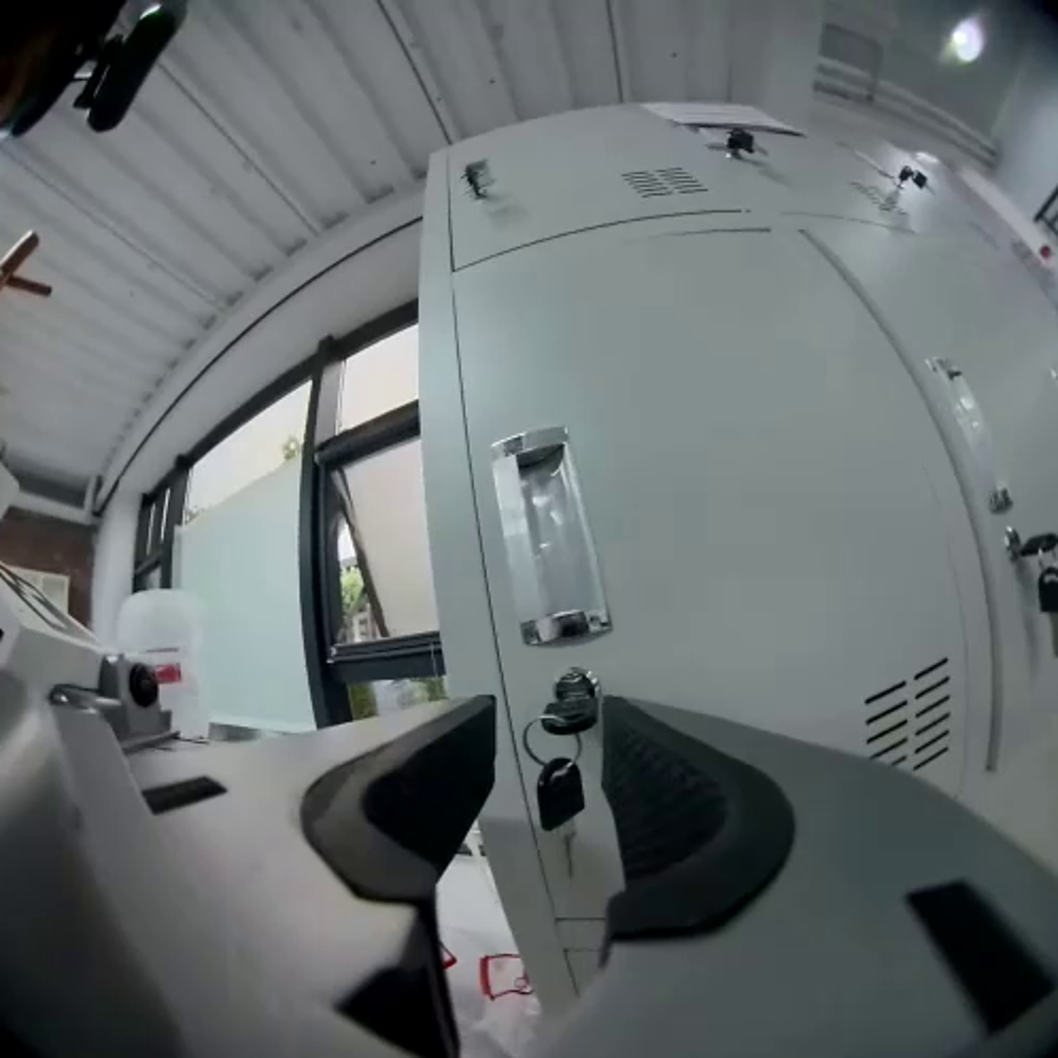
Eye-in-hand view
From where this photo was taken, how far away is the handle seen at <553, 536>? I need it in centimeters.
15.3 cm

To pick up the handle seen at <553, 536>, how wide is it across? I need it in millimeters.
42 mm

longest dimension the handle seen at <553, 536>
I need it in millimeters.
108 mm

